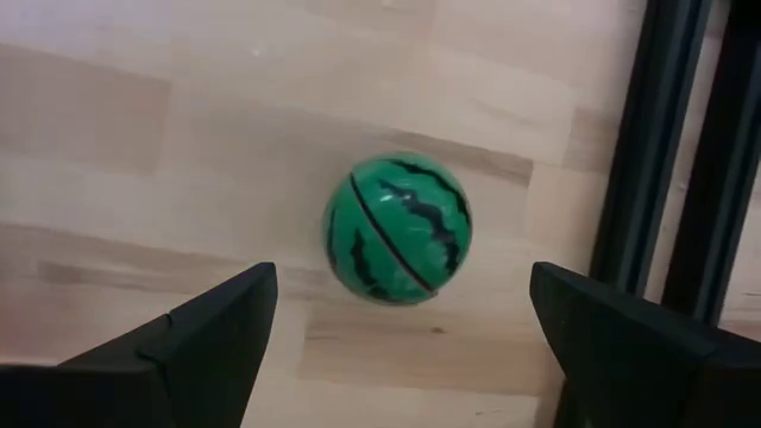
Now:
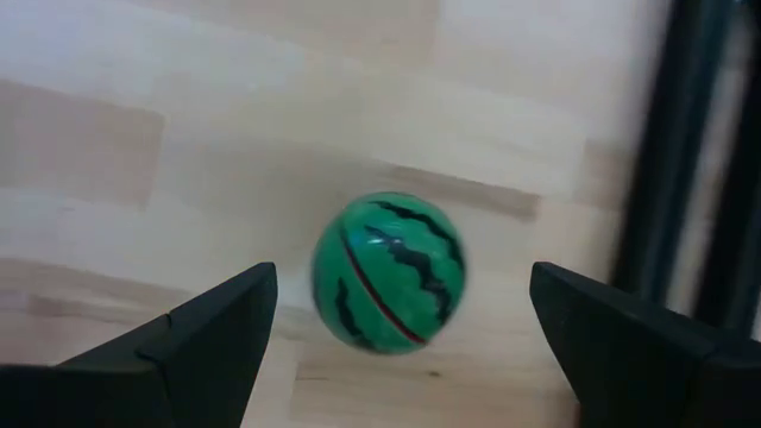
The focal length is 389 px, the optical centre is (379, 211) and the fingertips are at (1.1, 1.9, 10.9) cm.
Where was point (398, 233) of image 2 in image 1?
[410, 187]
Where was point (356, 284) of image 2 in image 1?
[371, 234]
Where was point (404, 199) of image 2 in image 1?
[412, 156]
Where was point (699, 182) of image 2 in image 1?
[679, 146]
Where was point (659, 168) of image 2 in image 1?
[642, 133]
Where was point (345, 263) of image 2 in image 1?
[360, 215]
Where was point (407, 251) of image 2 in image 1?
[420, 204]
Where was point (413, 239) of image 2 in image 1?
[424, 193]
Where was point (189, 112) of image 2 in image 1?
[195, 78]
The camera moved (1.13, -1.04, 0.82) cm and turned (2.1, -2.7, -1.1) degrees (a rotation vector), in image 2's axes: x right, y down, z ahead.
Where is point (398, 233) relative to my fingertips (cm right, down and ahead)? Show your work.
Same point in image 1: (410, 187)
Lens distortion: small
Corrected for the turn = (410, 187) rotated by (-2.1, 2.7, 1.1) degrees = (429, 202)
Parallax in x = 429 − 398 = 31 px
Pixels from centre = 429 − 379 = 50 px
Depth = (focal length × move right − pixels from centre × move ahead) ÷ parallax = (389 × 1.13 − 50 × 0.82) ÷ 31 = (439.57 − 41) ÷ 31 = 398.57 ÷ 31 = 12.9 cm
Right of the camera = (x − centre x) × depth ÷ focal length = (398 − 379) × 12.9 ÷ 389 = 0.6 cm
Down from the camera = (y − centre y) × depth ÷ focal length = (233 − 211) × 12.9 ÷ 389 = 0.7 cm
From the fingertips = (right, down, depth) − fingertips = (0.6, 0.7, 12.9) − (1.1, 1.9, 10.9) = (-0.5, -1.2, 2.0) cm
Between the fingers? no
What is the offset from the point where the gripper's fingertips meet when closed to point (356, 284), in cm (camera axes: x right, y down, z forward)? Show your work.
Same point in image 1: (371, 234)
Lens distortion: small
Corrected for the turn = (371, 234) rotated by (-2.1, 2.7, 1.1) degrees = (389, 248)
Parallax in y = 248 − 284 = -36 px
Pixels from centre = 248 − 211 = 37 px
Depth = (focal length × move down − pixels from centre × move ahead) ÷ parallax = (389 × (-1.04) − 37 × 0.82) ÷ (-36) = (-404.56 − 30.34) ÷ (-36) = -434.9 ÷ (-36) = 12.1 cm
Right of the camera = (x − centre x) × depth ÷ focal length = (356 − 379) × 12.1 ÷ 389 = -0.7 cm
Down from the camera = (y − centre y) × depth ÷ focal length = (284 − 211) × 12.1 ÷ 389 = 2.3 cm
From the fingertips = (right, down, depth) − fingertips = (-0.7, 2.3, 12.1) − (1.1, 1.9, 10.9) = (-1.8, 0.4, 1.2) cm
Between the fingers? maybe
